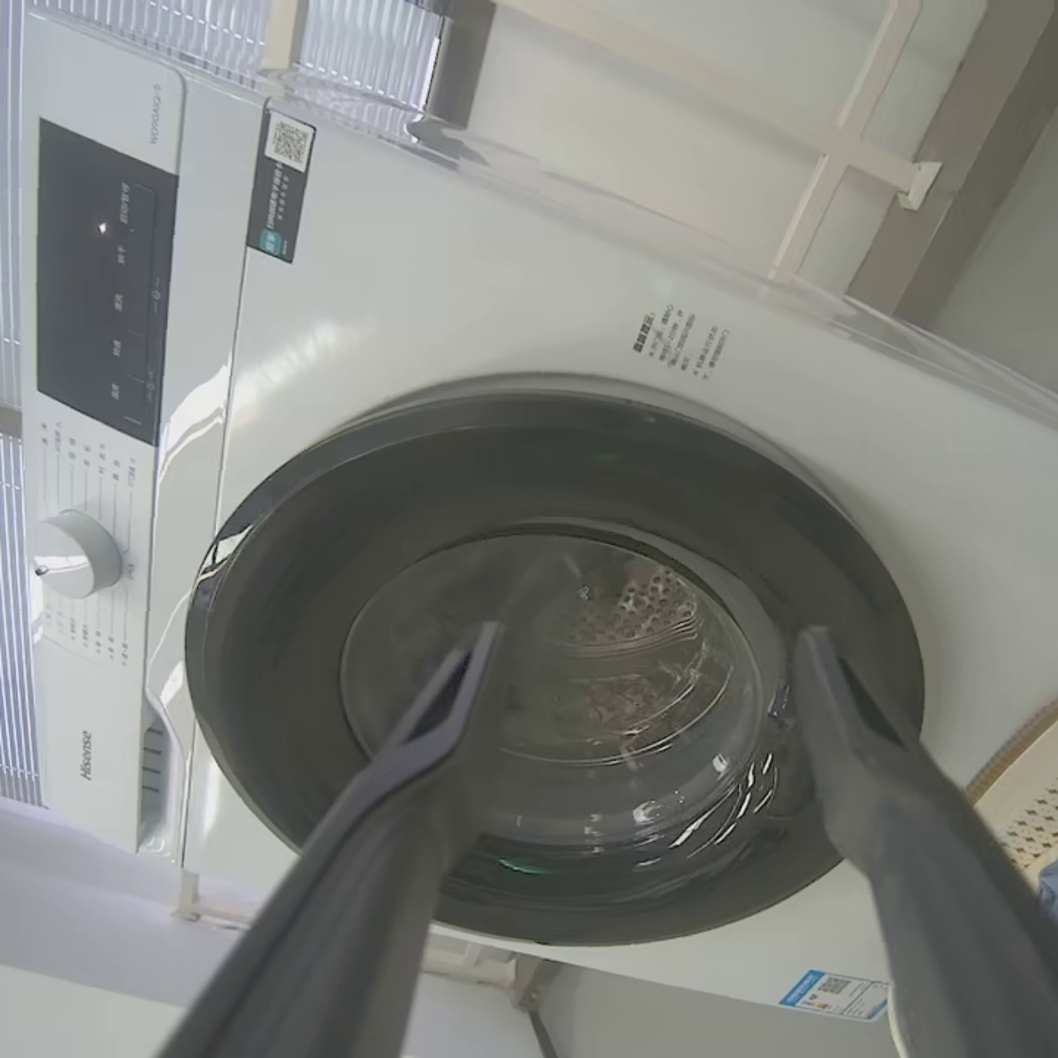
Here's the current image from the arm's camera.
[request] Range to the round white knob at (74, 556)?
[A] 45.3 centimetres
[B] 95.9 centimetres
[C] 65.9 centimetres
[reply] A
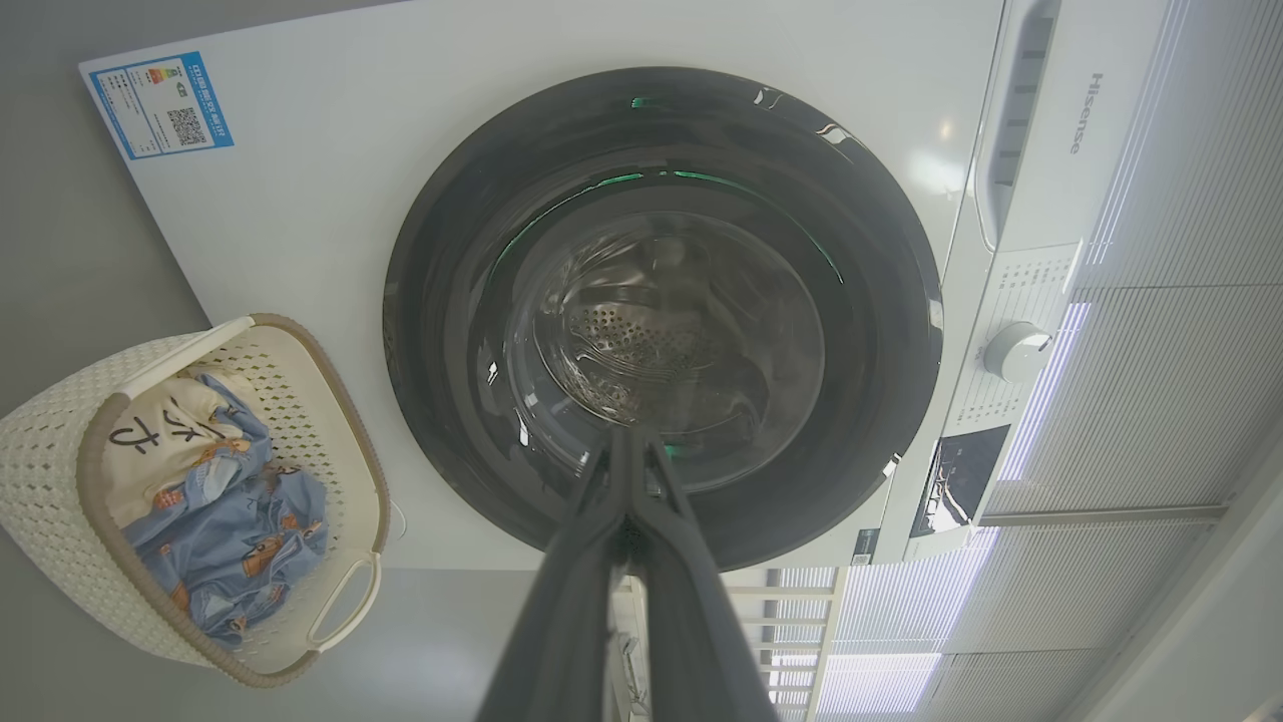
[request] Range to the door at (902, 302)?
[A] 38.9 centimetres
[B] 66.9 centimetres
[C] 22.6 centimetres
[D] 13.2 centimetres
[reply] A
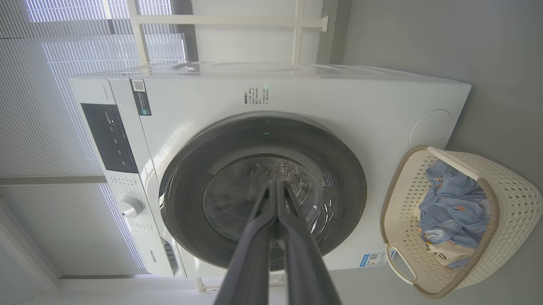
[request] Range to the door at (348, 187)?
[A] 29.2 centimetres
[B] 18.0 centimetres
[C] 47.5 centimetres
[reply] C
